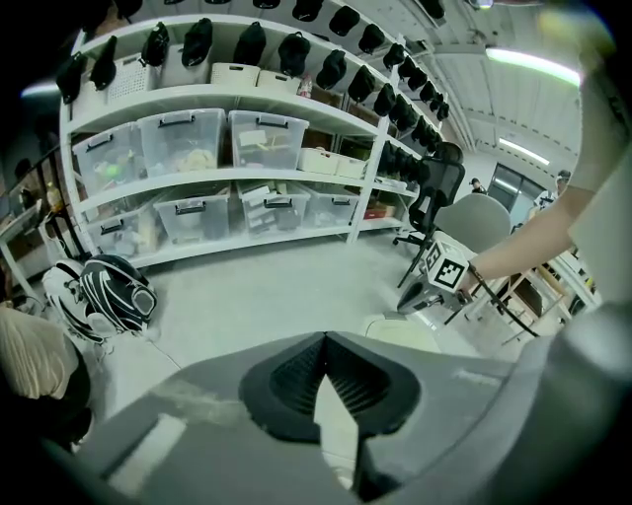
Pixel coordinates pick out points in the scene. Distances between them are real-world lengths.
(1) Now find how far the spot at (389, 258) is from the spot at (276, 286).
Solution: 105.9 centimeters.
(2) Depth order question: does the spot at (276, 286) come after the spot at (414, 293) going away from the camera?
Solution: Yep.
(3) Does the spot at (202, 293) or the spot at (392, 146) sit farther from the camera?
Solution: The spot at (392, 146).
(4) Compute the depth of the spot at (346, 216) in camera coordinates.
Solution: 122.4 centimeters.
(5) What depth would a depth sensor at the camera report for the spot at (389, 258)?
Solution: 135.3 centimeters.
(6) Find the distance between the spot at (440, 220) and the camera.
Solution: 70.8 centimeters.
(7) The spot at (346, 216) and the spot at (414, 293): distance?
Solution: 99.4 centimeters.
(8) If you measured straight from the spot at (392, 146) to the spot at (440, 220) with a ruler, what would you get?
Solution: 77.5 centimeters.
